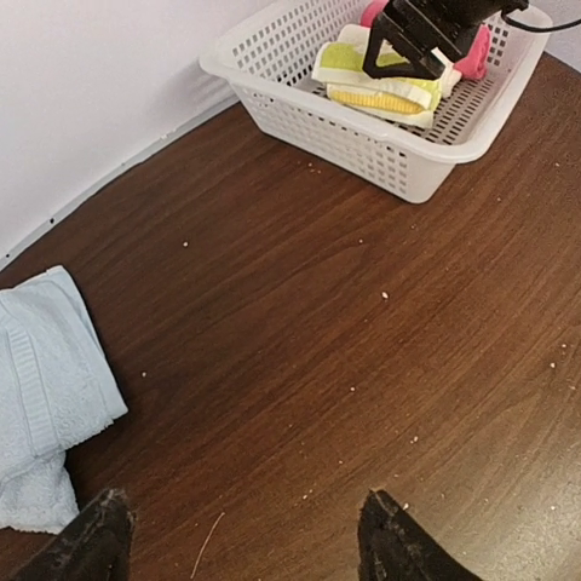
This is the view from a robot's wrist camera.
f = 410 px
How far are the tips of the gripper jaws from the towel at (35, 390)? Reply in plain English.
Distance is 10.1 in.
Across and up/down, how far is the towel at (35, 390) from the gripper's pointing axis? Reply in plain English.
You'd move 6.5 in left and 3.8 in down.
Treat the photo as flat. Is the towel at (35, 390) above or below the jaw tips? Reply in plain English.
In the photo, the towel at (35, 390) is above the jaw tips.
